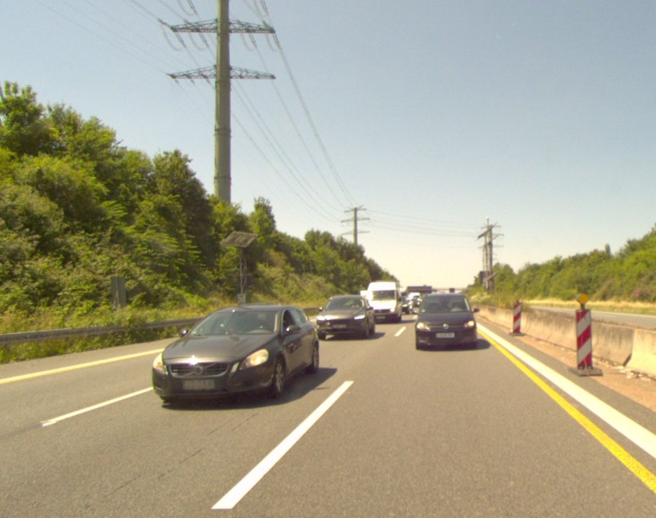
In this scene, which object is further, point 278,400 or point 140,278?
point 140,278

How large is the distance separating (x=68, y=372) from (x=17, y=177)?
2212 centimetres

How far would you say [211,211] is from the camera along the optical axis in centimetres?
4949

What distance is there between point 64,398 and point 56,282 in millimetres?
15669

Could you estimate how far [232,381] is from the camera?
8.04 meters

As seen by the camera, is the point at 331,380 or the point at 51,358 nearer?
the point at 331,380

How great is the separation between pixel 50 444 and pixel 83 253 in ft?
78.0

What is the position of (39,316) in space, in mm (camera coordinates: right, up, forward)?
(-9997, -2222, 22602)

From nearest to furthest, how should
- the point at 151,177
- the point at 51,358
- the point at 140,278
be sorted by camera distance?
the point at 51,358 → the point at 140,278 → the point at 151,177

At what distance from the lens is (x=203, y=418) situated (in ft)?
26.6

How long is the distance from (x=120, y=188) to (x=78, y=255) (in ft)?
37.4

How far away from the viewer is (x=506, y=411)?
7264 mm

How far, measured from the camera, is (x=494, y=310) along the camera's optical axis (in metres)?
29.3

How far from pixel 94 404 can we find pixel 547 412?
24.2 ft

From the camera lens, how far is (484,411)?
7402 mm

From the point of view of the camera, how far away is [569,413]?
22.5 ft

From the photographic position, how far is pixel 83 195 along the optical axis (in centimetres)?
3378

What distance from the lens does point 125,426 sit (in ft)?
26.7

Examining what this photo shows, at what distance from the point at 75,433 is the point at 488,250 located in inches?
1445

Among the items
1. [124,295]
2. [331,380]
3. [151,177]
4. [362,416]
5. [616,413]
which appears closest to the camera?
[616,413]

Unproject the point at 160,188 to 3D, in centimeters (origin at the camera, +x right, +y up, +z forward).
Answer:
(-1238, 530, 4824)

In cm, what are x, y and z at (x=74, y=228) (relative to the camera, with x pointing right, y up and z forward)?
(-1248, 138, 3231)

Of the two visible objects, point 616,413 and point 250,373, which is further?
point 250,373
